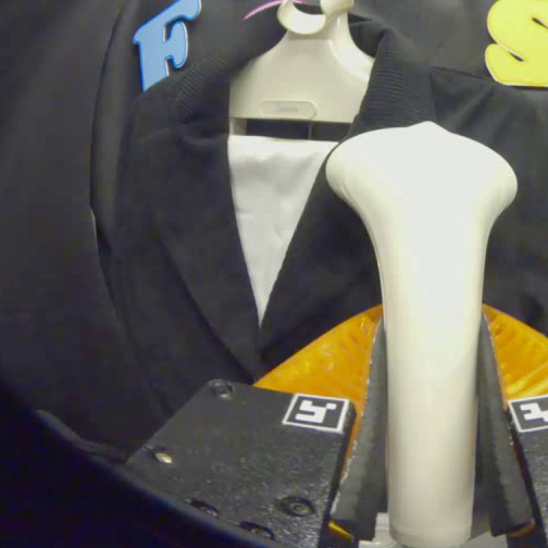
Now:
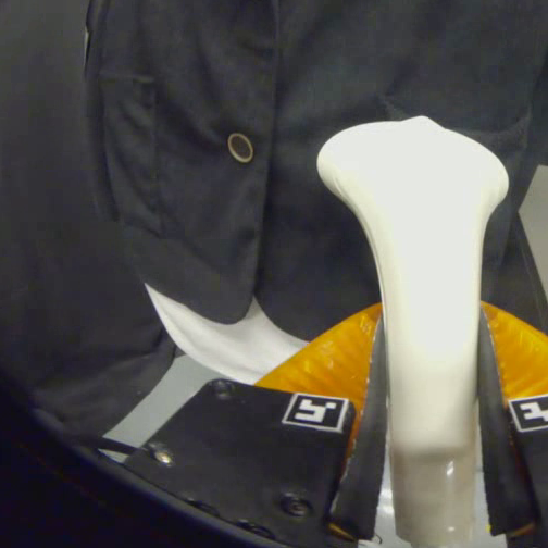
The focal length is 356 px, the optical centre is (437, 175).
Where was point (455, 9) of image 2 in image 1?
hidden
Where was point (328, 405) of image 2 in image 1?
on the gripper
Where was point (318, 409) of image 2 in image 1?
on the gripper
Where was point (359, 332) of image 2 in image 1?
on the gripper
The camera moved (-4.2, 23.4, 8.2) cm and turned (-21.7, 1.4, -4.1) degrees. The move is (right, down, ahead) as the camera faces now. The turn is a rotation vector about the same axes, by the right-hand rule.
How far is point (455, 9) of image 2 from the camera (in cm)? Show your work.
In image 1: hidden, so can't triangulate
Estimated depth ≈ 20.0 cm
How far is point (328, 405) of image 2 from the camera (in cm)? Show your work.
In image 1: it moves with the camera, so can't triangulate
Estimated depth ≈ 6.4 cm
